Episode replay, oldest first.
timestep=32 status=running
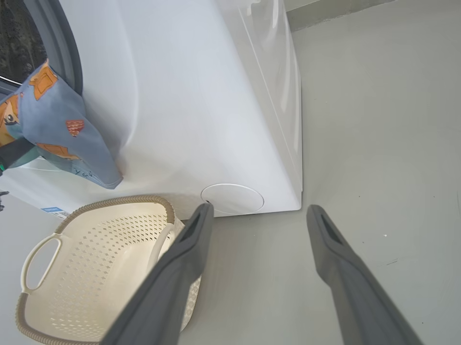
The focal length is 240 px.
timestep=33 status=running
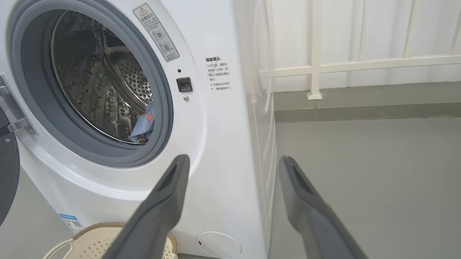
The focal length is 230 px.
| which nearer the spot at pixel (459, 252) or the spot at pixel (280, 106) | spot at pixel (459, 252) |
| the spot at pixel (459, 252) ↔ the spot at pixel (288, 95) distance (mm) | 820 |
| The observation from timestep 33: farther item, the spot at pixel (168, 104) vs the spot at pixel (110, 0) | spot at pixel (168, 104) |
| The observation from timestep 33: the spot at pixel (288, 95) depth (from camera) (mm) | 1130 |
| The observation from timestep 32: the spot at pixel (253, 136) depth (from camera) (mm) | 260 |
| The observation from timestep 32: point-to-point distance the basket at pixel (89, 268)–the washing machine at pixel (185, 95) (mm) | 454 |
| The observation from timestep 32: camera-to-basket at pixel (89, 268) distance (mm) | 500 |
